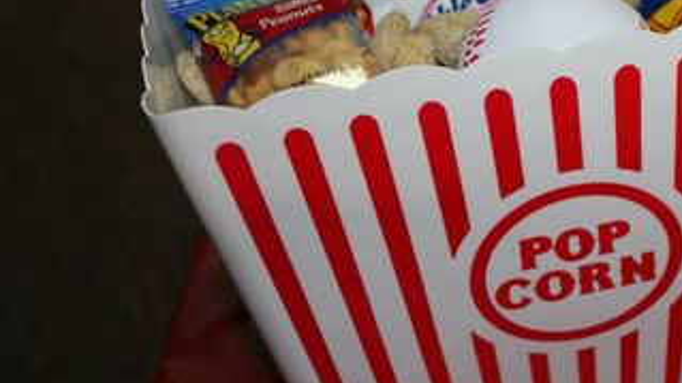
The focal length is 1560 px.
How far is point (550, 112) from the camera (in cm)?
50.2
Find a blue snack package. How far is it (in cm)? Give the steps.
Location: (270, 20)
Endpoints: (167, 11), (360, 26)
Apparent size = √((360 - 167)² + (26 - 11)²) = 194 px
True size ≈ 7.0 cm
Distance from the camera = focal length × true size / apparent size = 1560 × 7.0 / 194 = 56.3 cm
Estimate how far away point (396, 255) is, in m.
0.532
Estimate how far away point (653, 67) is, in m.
0.501
